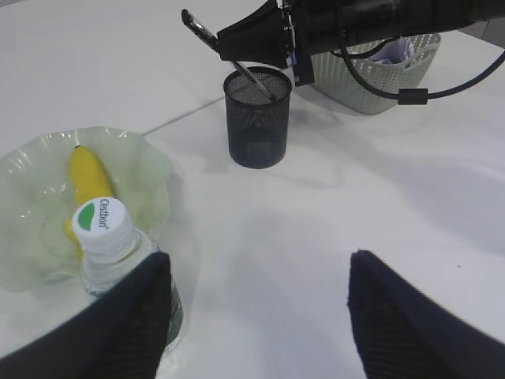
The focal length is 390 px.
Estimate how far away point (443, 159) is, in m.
0.528
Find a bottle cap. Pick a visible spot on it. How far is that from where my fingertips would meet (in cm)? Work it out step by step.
Where the fingertips would meet: at (260, 278), depth ≈ 12.0 cm
Bottle cap: at (102, 223), depth ≈ 23.0 cm
Forward = object depth - fingertip depth = 23.0 - 12.0 = 11.0 cm
Right of the fingertips ≈ -9.1 cm
Down from the fingertips ≈ -0.4 cm
Total distance = sqrt(forward^2 + right^2 + down^2) = sqrt(11.0^2 + (-9.1)^2 + (-0.4)^2) = 14.3 cm
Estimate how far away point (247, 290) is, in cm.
39.4
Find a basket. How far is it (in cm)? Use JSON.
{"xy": [335, 82], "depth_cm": 59.6}
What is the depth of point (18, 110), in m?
0.607
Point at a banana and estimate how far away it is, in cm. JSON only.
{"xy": [88, 175], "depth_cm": 44.6}
